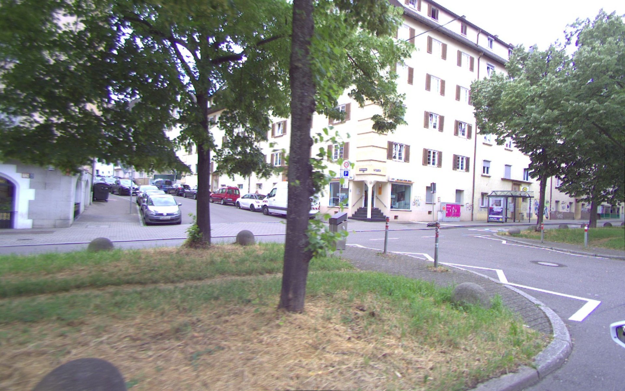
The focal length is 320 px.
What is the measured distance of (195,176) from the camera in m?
7.50

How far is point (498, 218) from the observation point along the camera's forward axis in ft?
90.6

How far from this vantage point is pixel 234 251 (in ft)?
22.3

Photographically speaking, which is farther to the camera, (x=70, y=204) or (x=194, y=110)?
(x=70, y=204)

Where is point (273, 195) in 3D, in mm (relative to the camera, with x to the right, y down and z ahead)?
(-3049, -125, 23830)

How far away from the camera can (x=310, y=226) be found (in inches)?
133

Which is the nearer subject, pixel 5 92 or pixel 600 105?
pixel 5 92

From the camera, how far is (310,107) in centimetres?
316

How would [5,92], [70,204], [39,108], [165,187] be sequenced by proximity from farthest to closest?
[165,187] → [70,204] → [39,108] → [5,92]

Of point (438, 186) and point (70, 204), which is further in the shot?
point (438, 186)

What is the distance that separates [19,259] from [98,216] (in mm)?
13334

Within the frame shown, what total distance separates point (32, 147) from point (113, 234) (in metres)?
9.37

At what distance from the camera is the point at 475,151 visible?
3059 centimetres

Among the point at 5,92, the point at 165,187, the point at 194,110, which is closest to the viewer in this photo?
the point at 5,92

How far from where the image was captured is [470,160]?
30.2 meters

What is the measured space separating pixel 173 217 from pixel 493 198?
25725 millimetres

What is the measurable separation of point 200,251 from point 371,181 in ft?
59.7

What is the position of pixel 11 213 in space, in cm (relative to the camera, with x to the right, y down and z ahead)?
(-1283, 64, 1356)

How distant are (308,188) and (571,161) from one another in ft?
54.2

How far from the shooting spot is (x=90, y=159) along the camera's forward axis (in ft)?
16.5

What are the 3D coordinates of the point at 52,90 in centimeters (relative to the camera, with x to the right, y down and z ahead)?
(-358, -141, 438)

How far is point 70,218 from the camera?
15292mm

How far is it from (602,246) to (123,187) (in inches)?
1433
